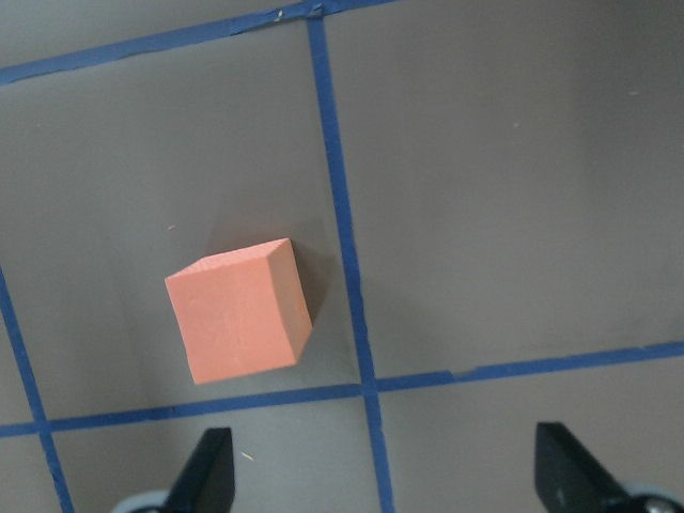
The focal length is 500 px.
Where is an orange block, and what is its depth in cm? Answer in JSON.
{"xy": [238, 304], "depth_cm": 29.9}
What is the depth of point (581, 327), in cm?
35.5
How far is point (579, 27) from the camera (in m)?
0.32
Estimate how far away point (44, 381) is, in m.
0.40
